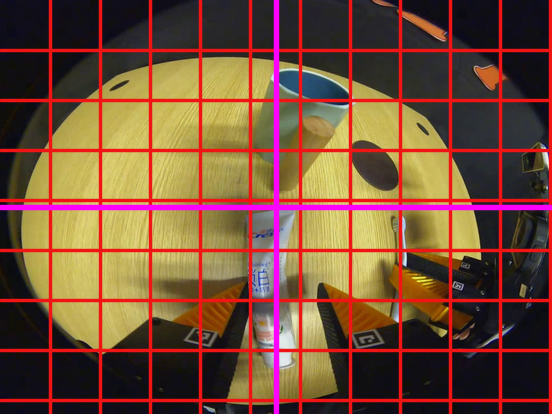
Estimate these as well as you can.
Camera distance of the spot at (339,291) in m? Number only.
0.118
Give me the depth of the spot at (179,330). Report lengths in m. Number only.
0.061
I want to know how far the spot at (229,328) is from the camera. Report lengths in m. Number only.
0.079
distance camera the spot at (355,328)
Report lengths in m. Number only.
0.072
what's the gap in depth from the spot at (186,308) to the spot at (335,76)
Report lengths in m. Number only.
0.214
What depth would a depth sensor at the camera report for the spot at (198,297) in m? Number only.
0.140
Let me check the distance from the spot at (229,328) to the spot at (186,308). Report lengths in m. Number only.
0.084
